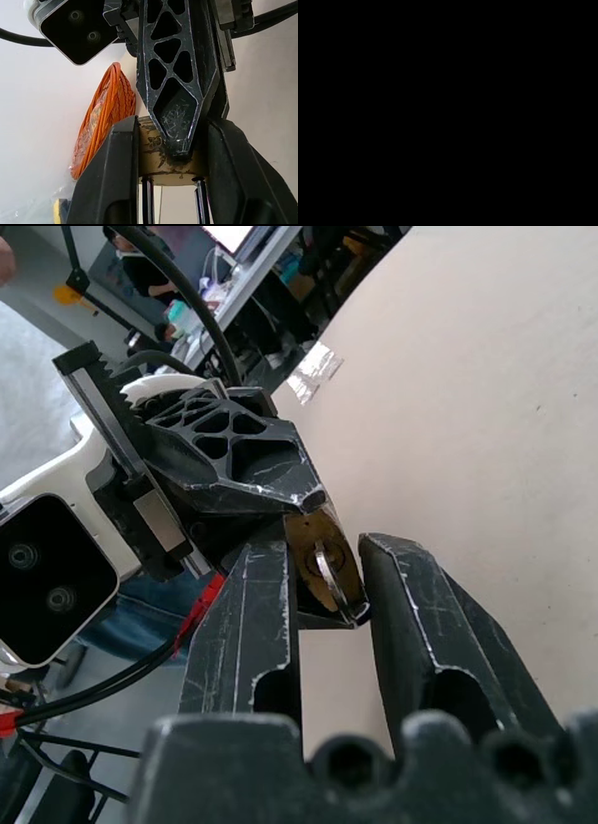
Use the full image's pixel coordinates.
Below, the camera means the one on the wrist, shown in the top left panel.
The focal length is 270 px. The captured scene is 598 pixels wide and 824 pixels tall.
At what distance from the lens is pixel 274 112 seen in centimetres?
21.9

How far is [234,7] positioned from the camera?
119mm

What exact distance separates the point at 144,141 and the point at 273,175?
3.8 cm

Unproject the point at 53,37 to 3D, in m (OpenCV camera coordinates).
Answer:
(-0.056, -0.044, 0.158)

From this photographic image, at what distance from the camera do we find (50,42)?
6.36 inches

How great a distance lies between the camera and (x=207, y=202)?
0.282 ft

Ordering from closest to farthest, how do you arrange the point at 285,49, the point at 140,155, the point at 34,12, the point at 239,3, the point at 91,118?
the point at 140,155, the point at 239,3, the point at 34,12, the point at 285,49, the point at 91,118

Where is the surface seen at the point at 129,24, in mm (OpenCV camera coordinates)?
(-10, -43, 133)

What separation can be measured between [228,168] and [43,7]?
0.137 metres

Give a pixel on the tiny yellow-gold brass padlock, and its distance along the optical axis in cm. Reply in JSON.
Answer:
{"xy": [161, 155], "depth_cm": 8.4}

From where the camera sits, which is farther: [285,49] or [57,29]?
[285,49]

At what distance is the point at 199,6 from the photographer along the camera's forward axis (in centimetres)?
9.9

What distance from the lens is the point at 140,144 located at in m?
0.086

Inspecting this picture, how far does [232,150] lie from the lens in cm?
7.0

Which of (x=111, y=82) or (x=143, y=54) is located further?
(x=111, y=82)

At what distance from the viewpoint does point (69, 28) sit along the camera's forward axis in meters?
0.159

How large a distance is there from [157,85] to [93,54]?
3.97 inches
